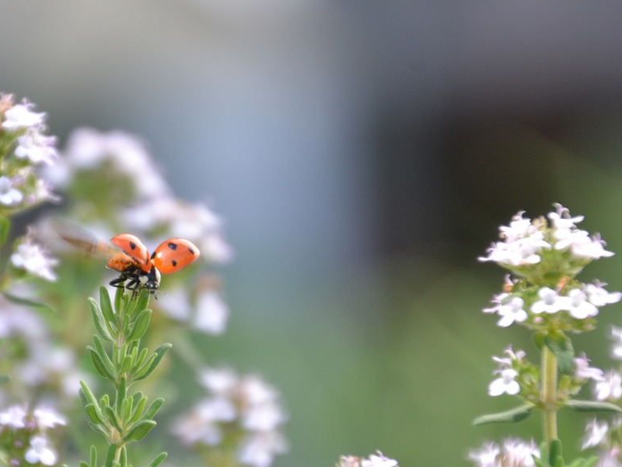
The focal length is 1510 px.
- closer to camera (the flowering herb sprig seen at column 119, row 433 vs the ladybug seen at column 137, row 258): flowering herb sprig
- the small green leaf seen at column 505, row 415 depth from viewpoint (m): 0.172
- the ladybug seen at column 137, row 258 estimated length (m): 0.018
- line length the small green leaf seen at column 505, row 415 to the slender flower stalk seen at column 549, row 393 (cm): 0.6
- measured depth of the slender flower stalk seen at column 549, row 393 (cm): 17.3
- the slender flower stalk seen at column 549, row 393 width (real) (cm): 0.2
